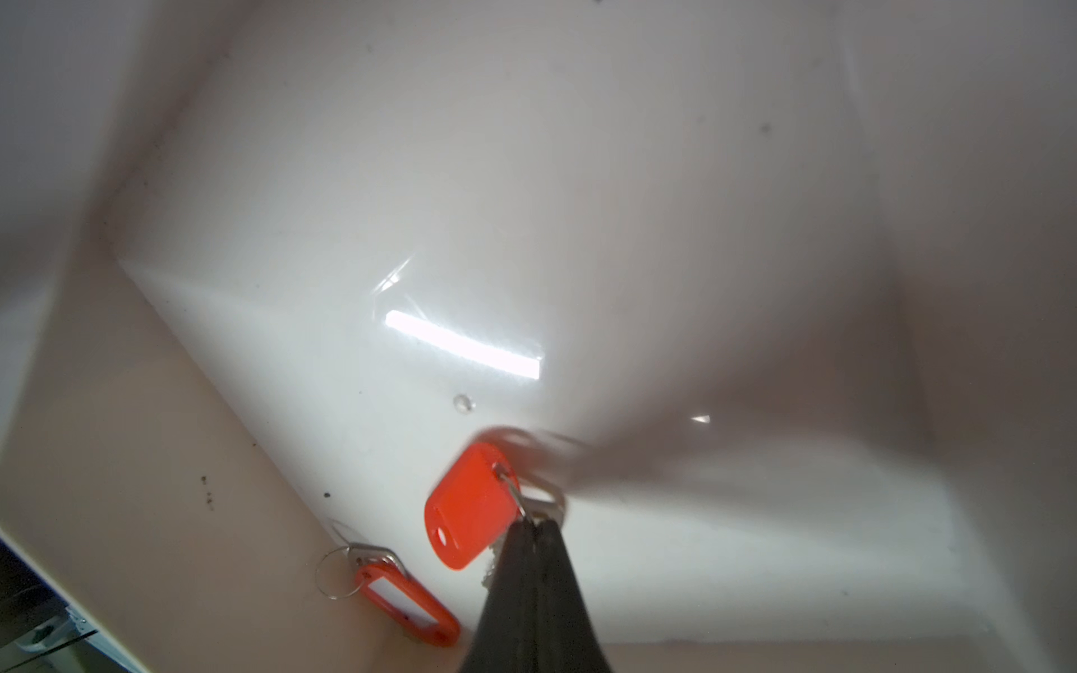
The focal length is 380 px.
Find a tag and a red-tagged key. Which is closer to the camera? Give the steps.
Tag: pixel (398, 594), depth ≈ 14.7 cm
Red-tagged key: pixel (473, 510), depth ≈ 10.7 cm
Compare the depths: 10.7 < 14.7
Closer: red-tagged key
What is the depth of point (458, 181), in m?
0.077
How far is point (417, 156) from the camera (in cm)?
7.7
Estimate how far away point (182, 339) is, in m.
0.125
